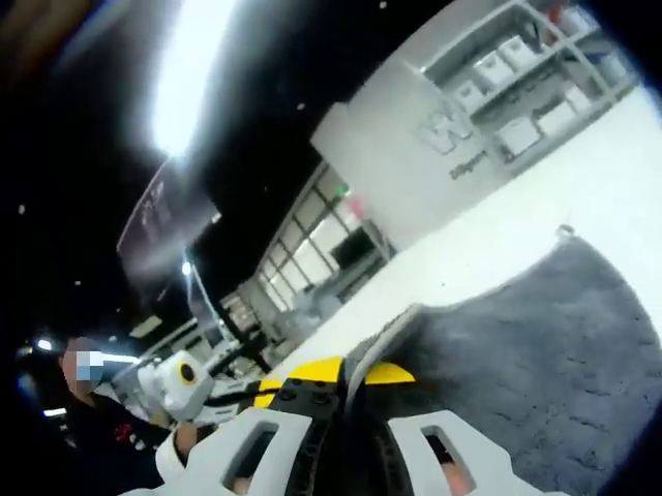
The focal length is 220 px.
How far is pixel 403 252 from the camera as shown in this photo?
3.439 ft

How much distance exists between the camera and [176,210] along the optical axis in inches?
20.78

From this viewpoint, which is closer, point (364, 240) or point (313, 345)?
point (313, 345)

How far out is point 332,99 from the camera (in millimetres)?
2376

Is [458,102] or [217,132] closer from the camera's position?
[458,102]

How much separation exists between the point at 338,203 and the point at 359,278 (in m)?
1.91

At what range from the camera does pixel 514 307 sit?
5.96 inches

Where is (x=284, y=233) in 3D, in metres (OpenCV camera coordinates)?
(-1.436, -0.585, 5.128)

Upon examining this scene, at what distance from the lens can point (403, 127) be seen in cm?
222.7

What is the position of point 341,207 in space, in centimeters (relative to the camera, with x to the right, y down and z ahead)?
(-5.7, -92.0, 396.7)

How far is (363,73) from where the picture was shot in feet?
6.88

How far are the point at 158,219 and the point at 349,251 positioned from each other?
3.49 meters

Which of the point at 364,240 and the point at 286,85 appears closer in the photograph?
the point at 286,85

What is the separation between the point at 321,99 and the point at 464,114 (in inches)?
71.11

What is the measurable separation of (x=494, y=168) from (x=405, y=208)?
1.22m

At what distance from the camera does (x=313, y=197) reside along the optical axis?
4.26 meters

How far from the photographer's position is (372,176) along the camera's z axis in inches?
105.27
